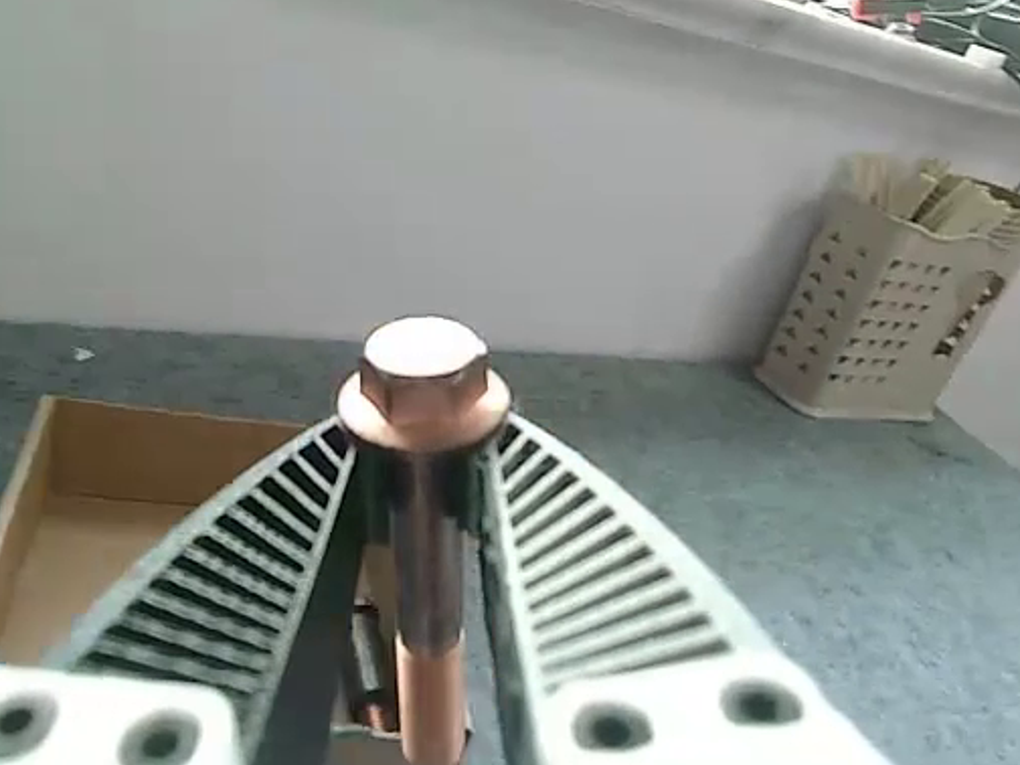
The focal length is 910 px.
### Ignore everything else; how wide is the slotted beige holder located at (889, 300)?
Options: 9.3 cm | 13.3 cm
13.3 cm

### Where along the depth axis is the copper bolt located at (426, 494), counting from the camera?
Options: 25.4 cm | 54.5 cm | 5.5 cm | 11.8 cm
11.8 cm

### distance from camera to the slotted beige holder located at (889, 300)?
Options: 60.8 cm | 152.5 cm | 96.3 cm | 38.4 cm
60.8 cm

